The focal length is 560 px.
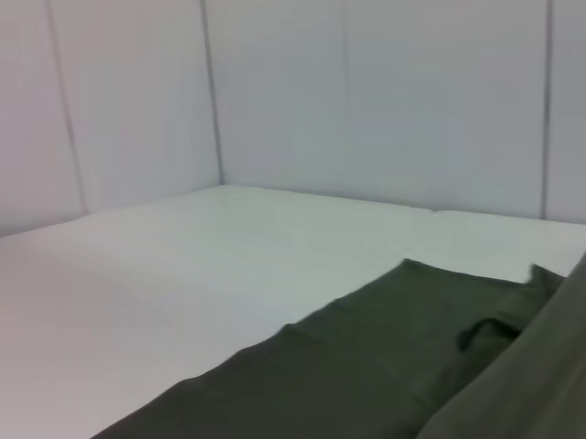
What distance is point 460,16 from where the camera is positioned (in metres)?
0.940

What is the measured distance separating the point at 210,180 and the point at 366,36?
0.516 m

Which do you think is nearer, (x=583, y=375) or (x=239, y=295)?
(x=583, y=375)

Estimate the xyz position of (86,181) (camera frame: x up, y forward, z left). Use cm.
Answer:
(8.1, 109.1, 38.9)

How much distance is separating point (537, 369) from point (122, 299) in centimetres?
46.0

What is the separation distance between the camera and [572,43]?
84.0 centimetres

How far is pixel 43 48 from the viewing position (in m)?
1.002

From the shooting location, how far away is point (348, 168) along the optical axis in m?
1.164

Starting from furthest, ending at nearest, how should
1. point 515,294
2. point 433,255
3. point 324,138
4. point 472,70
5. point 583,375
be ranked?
point 324,138 → point 472,70 → point 433,255 → point 515,294 → point 583,375

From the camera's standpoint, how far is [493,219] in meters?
0.945

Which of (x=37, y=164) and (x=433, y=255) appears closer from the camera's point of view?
(x=433, y=255)

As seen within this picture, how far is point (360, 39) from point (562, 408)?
82.7 centimetres

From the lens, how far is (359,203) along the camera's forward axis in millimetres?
1122

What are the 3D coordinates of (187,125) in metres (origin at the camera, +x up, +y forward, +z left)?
(0.224, 1.279, 0.228)

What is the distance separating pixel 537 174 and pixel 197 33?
794mm

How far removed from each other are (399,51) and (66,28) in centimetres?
61.2

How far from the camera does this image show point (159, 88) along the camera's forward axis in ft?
3.969

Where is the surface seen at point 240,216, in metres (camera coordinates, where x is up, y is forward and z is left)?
(0.013, 1.064, 0.089)

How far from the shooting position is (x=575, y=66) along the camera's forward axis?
33.31 inches

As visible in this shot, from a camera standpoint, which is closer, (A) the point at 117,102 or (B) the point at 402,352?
(B) the point at 402,352

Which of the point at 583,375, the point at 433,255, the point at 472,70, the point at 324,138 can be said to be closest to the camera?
the point at 583,375

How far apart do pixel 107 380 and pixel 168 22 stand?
3.044 ft

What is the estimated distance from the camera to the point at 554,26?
0.852 metres
